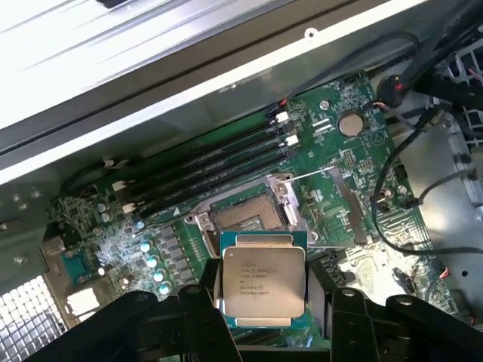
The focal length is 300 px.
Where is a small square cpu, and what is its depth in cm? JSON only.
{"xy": [262, 293], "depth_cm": 13.7}
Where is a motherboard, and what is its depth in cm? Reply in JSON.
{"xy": [296, 169], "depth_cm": 26.2}
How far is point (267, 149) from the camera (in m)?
0.257
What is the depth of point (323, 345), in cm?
26.9
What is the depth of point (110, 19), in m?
0.275
